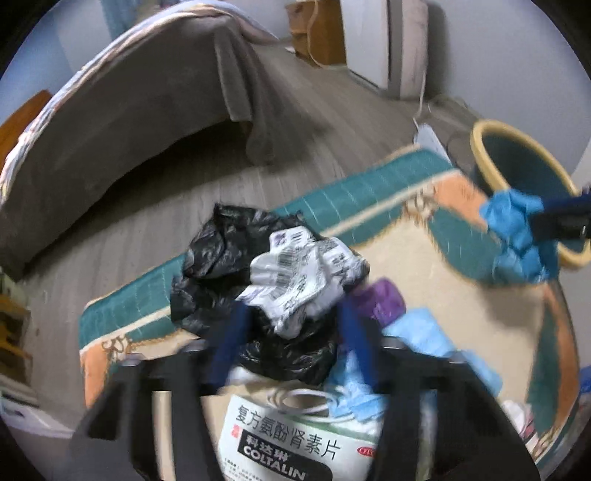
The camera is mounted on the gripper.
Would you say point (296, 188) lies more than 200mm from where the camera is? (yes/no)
yes
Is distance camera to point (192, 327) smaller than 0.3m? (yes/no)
yes
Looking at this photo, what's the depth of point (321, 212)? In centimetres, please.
I'd estimate 19.3cm.
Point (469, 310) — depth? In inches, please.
Its depth is about 5.4in.
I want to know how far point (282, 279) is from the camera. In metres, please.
I'd say 0.122m.
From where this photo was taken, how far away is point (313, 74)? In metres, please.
It's about 1.028m away.
